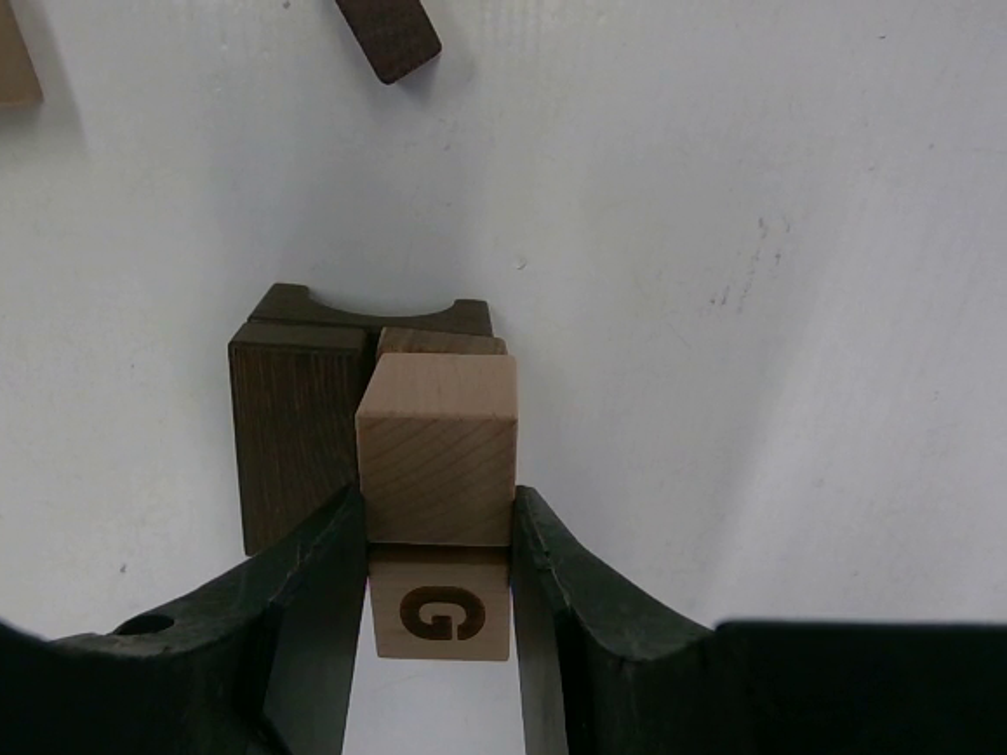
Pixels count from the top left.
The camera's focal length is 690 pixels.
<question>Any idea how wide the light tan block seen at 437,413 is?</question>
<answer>29 mm</answer>
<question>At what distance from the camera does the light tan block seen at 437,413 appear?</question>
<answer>124 mm</answer>
